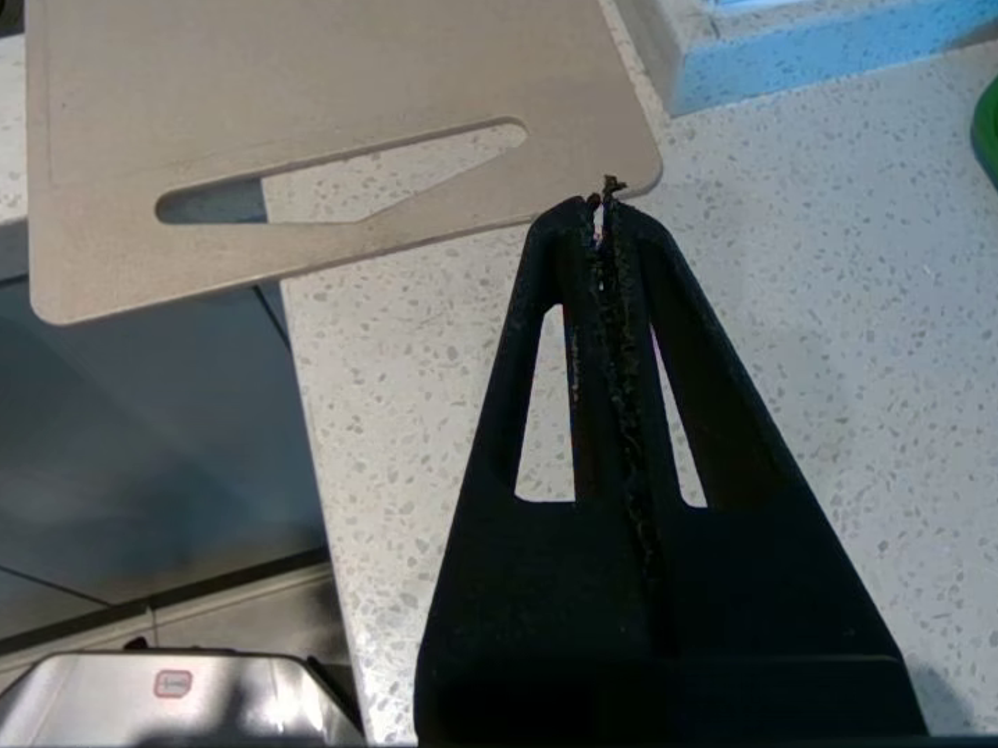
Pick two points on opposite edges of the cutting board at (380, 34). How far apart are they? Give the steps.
Real span ~ 25.4 cm
Edges: (26, 40), (607, 31)
Span in pixels = sqrt((607 - 26)**2 + (40 - 31)**2) = 581 px
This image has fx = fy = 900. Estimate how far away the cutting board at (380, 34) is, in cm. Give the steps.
Depth = focal length * real span / span in pixels = 900 * 25.4 / 581 = 39.3 cm
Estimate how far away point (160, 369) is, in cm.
50.6
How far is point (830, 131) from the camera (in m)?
0.375
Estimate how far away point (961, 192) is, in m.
0.364
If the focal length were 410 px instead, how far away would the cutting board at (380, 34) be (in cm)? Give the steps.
Depth = focal length * real span / span in pixels = 410 * 25.4 / 581 = 17.9 cm
